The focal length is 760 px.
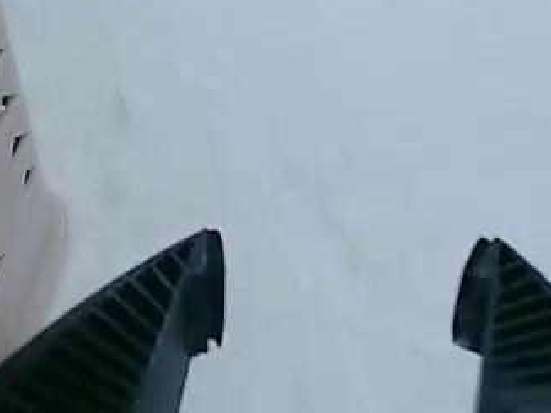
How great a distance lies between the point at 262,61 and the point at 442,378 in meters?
0.127

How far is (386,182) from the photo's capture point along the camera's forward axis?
0.260 meters

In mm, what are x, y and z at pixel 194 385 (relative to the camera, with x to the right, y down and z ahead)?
(-23, 50, 223)

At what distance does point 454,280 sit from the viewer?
244 mm

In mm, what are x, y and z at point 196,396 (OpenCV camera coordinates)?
(-22, 53, 221)

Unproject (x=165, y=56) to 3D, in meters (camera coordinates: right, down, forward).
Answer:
(-0.041, -0.056, 0.279)

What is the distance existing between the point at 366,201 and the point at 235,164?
0.046m

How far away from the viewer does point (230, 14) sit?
0.956ft

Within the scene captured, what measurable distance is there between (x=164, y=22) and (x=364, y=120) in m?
0.086

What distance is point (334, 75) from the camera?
11.05 inches

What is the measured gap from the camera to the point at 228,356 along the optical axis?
22.7cm

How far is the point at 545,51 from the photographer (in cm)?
29.6

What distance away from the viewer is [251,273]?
239 millimetres

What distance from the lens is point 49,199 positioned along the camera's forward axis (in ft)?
0.730

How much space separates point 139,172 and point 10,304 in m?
0.066

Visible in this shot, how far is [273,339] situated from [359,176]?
0.064 metres

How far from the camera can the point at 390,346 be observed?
0.232 m

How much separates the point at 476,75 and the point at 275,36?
0.077 meters
